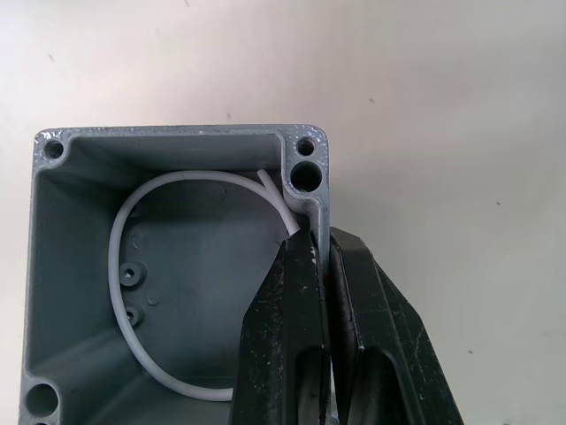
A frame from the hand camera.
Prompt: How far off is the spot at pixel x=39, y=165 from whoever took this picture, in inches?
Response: 3.2 inches

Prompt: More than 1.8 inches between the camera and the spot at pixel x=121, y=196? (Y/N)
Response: Y

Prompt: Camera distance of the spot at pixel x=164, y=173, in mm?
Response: 113 millimetres

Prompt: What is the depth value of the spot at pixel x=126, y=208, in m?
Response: 0.110 metres

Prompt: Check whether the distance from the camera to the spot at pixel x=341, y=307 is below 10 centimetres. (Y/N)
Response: Y

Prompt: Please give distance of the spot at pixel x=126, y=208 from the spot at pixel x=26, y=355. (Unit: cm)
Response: 4.7 centimetres

